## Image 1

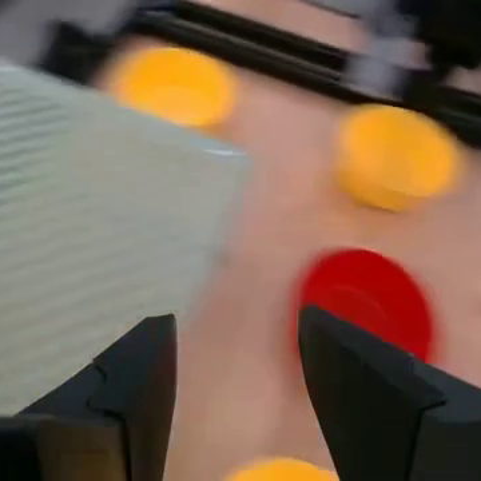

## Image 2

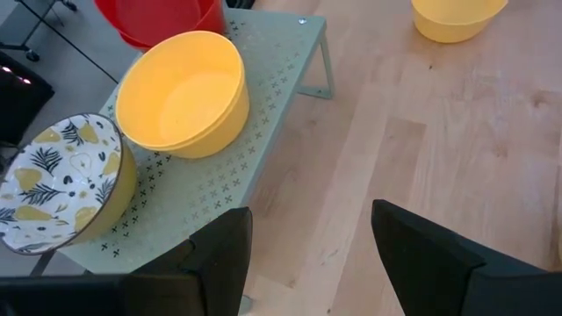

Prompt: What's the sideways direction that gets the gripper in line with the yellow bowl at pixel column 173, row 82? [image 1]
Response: Left

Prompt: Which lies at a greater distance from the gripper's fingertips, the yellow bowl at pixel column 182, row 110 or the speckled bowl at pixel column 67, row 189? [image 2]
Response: The speckled bowl

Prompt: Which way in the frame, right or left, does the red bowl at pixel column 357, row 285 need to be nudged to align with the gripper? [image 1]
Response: Left

